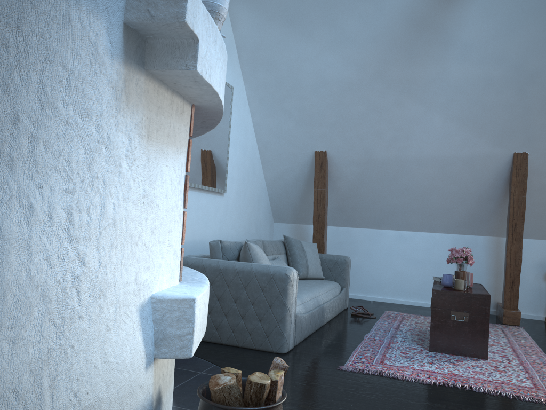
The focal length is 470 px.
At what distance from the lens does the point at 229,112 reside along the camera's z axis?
519cm

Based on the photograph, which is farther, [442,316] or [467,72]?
[467,72]

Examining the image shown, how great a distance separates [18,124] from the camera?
1.08m

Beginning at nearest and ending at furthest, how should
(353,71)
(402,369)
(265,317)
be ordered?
(402,369) → (265,317) → (353,71)

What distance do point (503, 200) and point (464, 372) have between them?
2.93 m

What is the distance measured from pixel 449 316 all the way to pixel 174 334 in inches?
109

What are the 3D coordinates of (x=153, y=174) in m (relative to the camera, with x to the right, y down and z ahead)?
(-0.40, -0.10, 1.57)

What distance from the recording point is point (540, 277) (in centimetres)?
564

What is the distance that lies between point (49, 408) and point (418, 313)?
503 cm

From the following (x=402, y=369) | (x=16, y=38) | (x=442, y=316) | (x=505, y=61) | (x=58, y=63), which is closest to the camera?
(x=16, y=38)

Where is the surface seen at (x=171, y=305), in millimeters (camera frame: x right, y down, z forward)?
(-337, 335, 1576)

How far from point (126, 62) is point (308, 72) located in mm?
4105

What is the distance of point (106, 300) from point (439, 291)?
120 inches

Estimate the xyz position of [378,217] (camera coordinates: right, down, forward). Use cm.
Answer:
(139, 16, 620)

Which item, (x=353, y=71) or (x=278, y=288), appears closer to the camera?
(x=278, y=288)

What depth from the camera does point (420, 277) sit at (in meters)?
6.10

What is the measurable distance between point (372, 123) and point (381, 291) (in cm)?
227

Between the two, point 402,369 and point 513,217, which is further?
point 513,217

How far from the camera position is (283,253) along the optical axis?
5179 millimetres

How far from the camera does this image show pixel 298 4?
485cm

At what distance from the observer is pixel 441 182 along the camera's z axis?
18.4ft

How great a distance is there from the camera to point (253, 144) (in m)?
5.97

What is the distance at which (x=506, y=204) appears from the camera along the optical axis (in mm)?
5524
